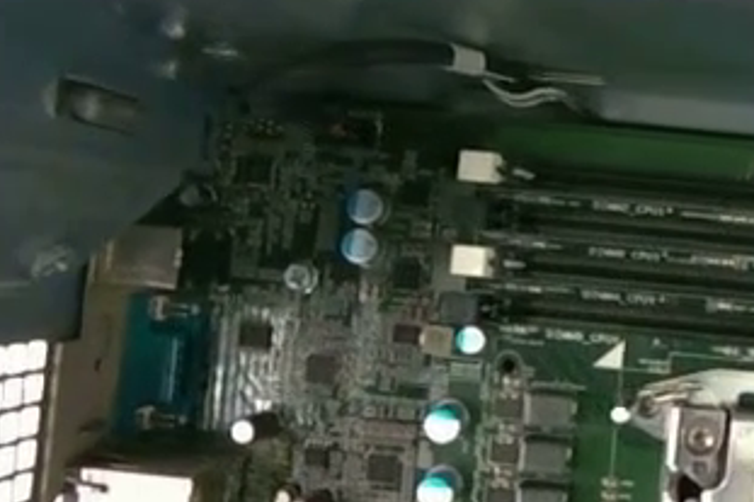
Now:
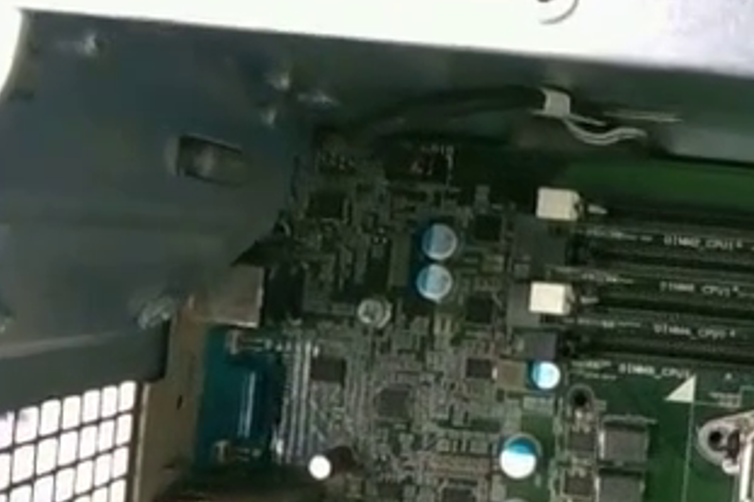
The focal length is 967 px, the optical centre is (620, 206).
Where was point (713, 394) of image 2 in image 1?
[642, 360]
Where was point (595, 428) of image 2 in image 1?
[522, 394]
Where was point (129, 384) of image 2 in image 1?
[39, 343]
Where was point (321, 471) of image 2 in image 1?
[244, 436]
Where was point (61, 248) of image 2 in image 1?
out of view
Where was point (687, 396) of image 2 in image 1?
[615, 362]
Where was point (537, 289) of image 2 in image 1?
[458, 252]
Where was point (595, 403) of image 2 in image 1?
[523, 370]
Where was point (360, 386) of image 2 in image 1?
[286, 352]
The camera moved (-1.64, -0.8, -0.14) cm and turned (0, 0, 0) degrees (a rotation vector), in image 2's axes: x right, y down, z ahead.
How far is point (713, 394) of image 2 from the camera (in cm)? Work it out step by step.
In image 1: (642, 360)
Lens distortion: small
Corrected for the turn = (642, 360) rotated by (0, 0, 0) degrees = (642, 360)
Shift in x = 642 - 713 = -71 px
Pixels from centre = 642 - 620 = 22 px
Depth = (focal length * move right - pixels from centre * move ahead) / shift = (967 * (-1.64) - 22 * (-0.14)) / (-71) = (-1585.88 - (-3.08)) / (-71) = -1582.8 / (-71) = 22.3 cm
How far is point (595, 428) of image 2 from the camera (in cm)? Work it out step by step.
In image 1: (522, 394)
Lens distortion: small
Corrected for the turn = (522, 394) rotated by (0, 0, 0) degrees = (522, 394)
Shift in x = 522 - 595 = -73 px
Pixels from centre = 522 - 620 = -98 px
Depth = (focal length * move right - pixels from centre * move ahead) / shift = (967 * (-1.64) - (-98) * (-0.14)) / (-73) = (-1585.88 - 13.72) / (-73) = -1599.6 / (-73) = 21.9 cm
